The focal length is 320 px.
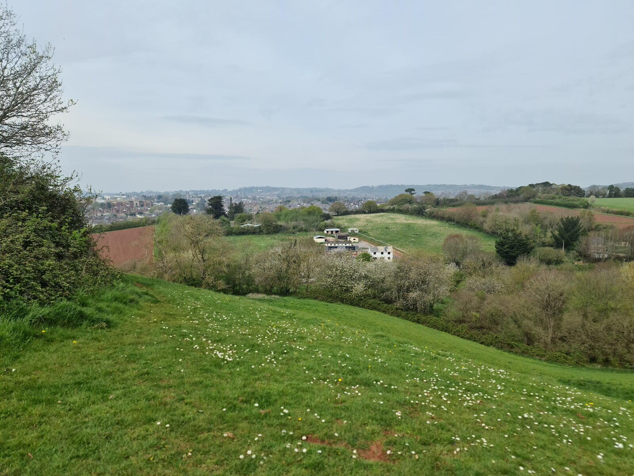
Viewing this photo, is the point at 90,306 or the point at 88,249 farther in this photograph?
the point at 88,249

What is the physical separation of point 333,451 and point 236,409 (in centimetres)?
247

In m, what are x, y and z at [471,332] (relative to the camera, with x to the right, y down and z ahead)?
(15.76, 9.63, 33.06)

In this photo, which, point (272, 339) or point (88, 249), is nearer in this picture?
point (272, 339)

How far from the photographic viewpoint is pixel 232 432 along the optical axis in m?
6.80

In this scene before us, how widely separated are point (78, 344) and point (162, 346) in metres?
2.30

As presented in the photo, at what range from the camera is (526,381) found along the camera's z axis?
13.5 meters

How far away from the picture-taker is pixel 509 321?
35.9m

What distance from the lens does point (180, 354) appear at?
33.6 feet

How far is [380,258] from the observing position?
5466 centimetres

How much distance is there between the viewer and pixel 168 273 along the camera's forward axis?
38.0 meters

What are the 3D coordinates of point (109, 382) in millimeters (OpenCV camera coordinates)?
(-5128, 3567, 8039)

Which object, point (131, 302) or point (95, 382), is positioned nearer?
point (95, 382)

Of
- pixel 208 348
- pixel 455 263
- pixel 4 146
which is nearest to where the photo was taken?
pixel 208 348

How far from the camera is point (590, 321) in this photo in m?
31.3

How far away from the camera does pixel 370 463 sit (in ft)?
20.9

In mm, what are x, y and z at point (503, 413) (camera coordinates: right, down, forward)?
(5297, 4993, 9242)

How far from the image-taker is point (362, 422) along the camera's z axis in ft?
25.5

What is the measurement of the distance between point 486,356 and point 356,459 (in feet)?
63.3

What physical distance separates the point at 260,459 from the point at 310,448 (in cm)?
104

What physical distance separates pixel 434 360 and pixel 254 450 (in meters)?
10.4

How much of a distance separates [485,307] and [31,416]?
40.4 metres

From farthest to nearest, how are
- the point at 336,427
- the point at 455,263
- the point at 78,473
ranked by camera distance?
the point at 455,263 > the point at 336,427 > the point at 78,473
